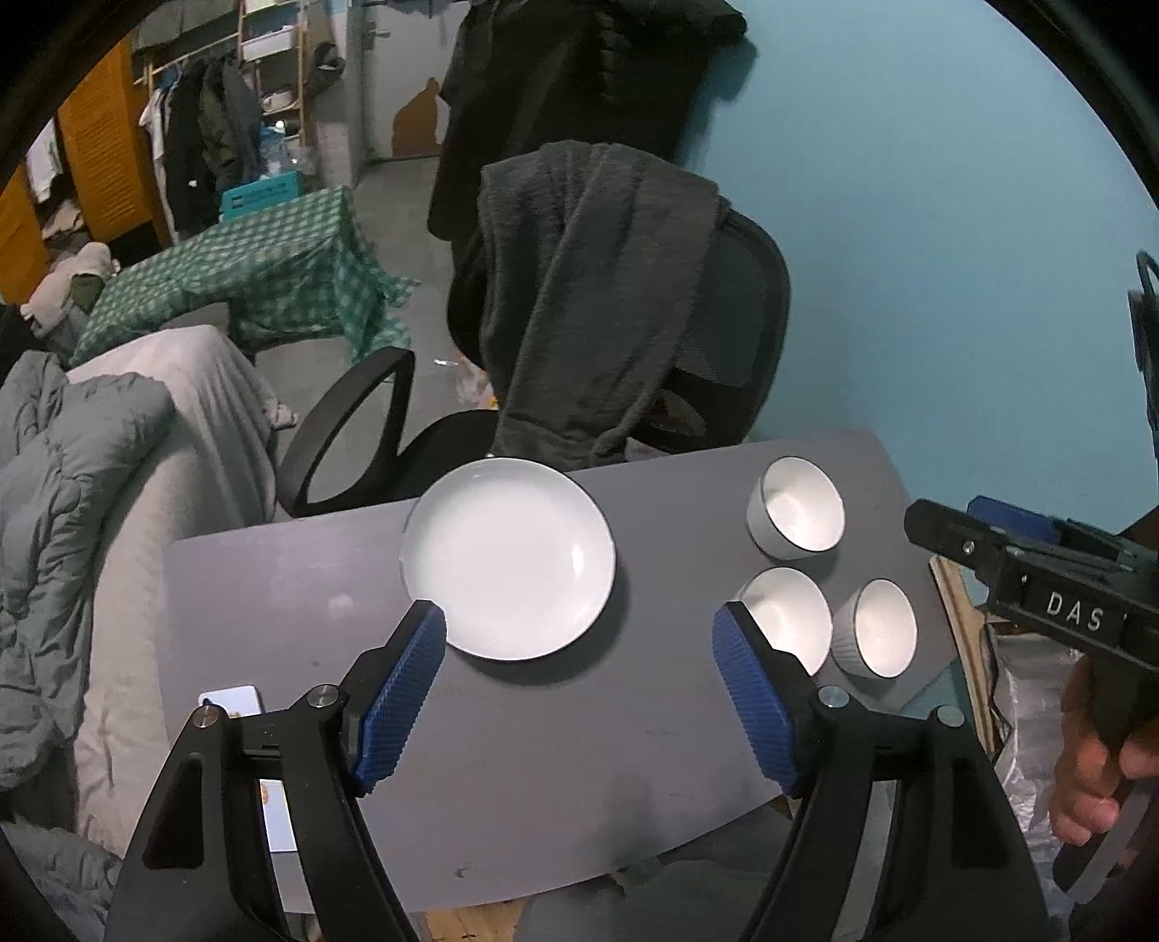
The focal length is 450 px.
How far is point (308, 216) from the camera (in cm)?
101.7
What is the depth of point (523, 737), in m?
0.31
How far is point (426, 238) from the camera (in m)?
1.56
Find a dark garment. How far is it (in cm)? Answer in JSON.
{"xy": [597, 237], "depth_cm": 44.0}
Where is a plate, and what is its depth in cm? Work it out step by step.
Position in the image: (505, 541)
Opposite edges: (443, 477), (575, 639)
Apparent span = √((575 - 443)² + (639 - 477)²) = 209 px
Real span ≈ 16.6 cm
Distance = focal length · real span / apparent span = 450 · 16.6 / 209 = 35.7 cm
